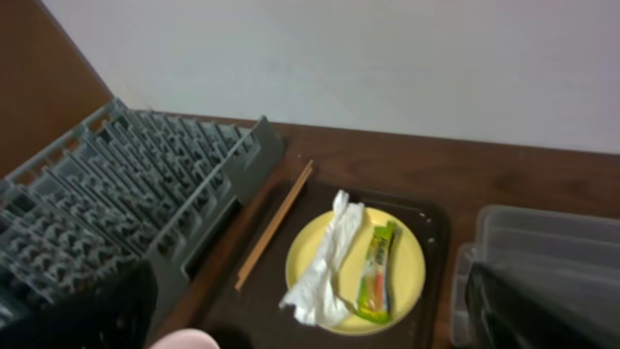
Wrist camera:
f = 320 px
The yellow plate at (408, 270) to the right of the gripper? yes
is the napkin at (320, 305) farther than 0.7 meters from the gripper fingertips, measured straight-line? no
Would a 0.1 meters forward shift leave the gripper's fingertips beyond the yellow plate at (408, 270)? no
